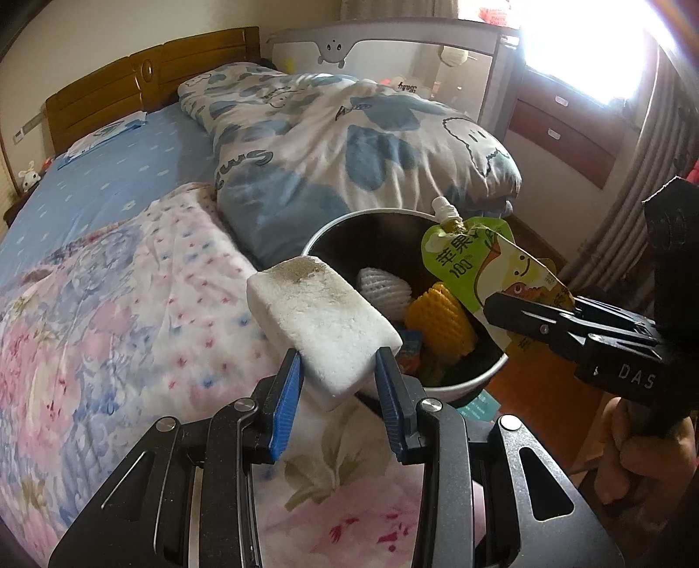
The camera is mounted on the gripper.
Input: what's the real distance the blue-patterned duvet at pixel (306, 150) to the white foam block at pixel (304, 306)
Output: 0.305 m
